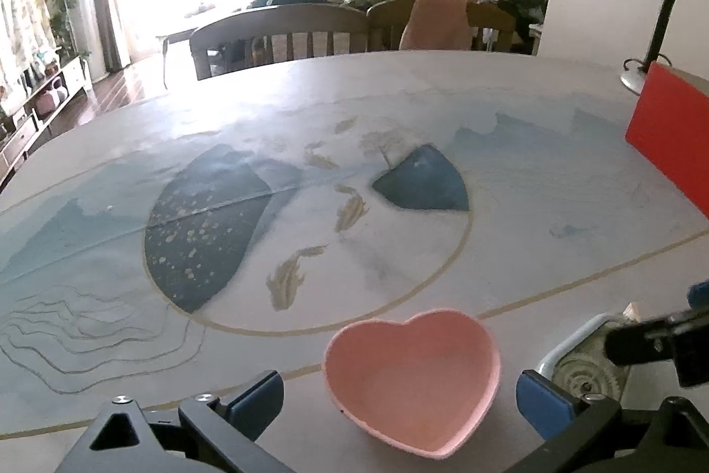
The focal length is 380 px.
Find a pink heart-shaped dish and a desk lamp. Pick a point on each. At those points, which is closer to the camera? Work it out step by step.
Pink heart-shaped dish: at (413, 379), depth ≈ 14.7 cm
Desk lamp: at (664, 16), depth ≈ 42.9 cm
Compare the depths: 14.7 < 42.9
Closer to the camera: pink heart-shaped dish
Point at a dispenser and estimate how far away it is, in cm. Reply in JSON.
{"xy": [577, 364], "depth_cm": 16.3}
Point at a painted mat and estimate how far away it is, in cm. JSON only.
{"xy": [304, 199], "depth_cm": 24.7}
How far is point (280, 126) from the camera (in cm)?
31.5
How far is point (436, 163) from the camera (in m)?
0.284
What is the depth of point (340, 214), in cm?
23.8
